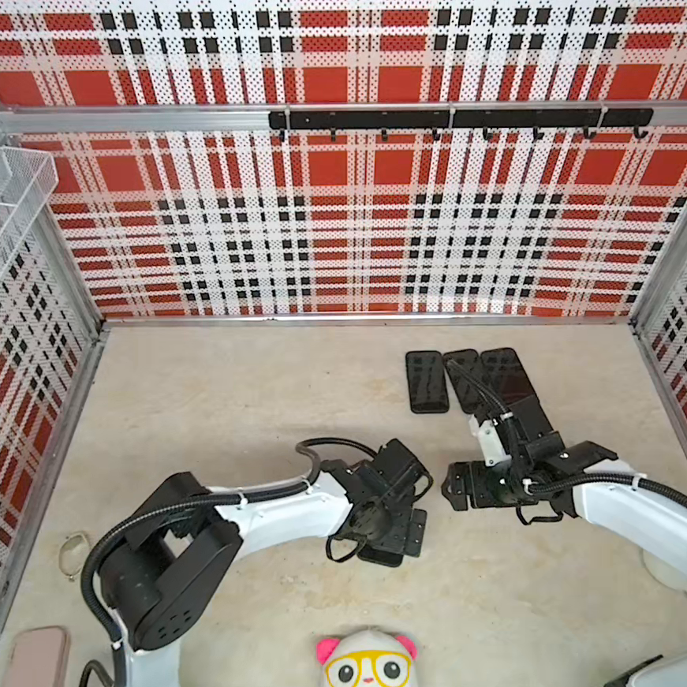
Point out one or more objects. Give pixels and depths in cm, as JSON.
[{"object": "black phone case", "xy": [426, 369], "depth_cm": 113.1}, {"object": "black phone case", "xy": [469, 375], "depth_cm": 112.1}, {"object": "pink panda plush toy", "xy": [370, 675], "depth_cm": 72.2}]
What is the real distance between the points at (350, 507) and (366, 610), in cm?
29.3
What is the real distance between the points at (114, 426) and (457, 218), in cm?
75.4
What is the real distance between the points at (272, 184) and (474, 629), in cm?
80.5
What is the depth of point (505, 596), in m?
0.873
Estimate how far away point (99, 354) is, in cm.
118.8
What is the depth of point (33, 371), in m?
1.057
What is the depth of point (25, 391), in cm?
103.0
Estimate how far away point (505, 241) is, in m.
1.151
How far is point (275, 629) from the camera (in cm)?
84.4
